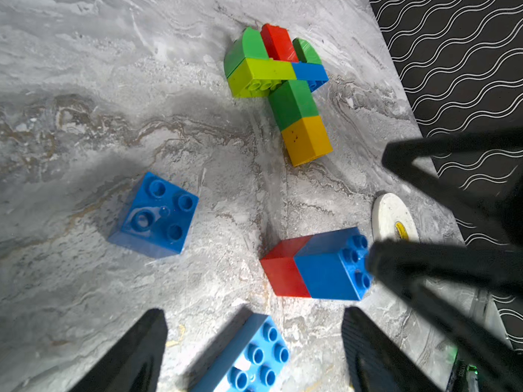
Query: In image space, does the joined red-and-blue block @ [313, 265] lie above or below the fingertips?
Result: Above.
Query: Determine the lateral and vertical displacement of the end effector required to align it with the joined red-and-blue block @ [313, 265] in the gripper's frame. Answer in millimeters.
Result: Right 38 mm / down 35 mm.
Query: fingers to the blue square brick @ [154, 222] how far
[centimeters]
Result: 6.8 cm.
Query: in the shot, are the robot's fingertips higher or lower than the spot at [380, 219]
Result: Lower.
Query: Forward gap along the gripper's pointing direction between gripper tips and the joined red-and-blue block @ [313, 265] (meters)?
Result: 0.064 m.
